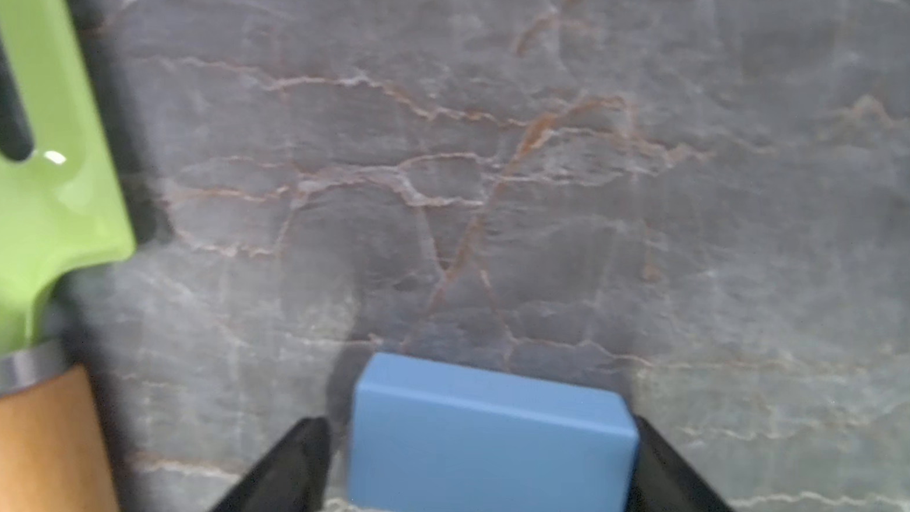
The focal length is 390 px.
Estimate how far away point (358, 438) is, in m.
0.084
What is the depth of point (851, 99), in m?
0.082
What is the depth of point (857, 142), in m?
0.083
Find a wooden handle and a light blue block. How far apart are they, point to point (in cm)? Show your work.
Wooden handle: pixel (27, 440), depth ≈ 8.2 cm
Light blue block: pixel (501, 452), depth ≈ 8.3 cm
Difference in the image plane ≈ 9.9 cm
Depth difference = 8.3 - 8.2 = 0.1 cm
Total distance = √(difference in the image plane² + depth difference²) = √(9.9² + 0.1²) = 9.9 cm
